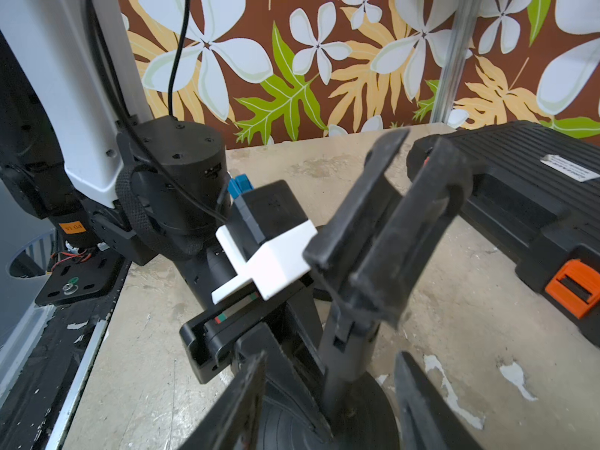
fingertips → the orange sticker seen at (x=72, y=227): 383 millimeters
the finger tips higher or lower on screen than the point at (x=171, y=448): higher
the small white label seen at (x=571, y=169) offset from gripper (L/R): right 339 millimeters
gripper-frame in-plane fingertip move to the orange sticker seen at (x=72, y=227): left 315 millimeters, down 53 millimeters
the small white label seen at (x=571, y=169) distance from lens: 353 millimeters
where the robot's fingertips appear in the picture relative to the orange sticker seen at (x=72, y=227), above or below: below
